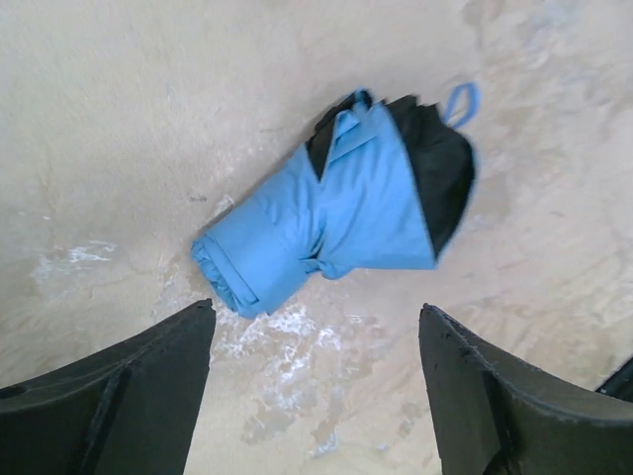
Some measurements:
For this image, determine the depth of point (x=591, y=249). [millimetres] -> 385 mm
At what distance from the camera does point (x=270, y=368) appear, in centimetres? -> 29.5 cm
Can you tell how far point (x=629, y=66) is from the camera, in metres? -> 0.375 m
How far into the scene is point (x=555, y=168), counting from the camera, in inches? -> 14.1 in
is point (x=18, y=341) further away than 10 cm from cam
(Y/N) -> Y
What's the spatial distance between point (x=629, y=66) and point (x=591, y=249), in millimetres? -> 173 mm
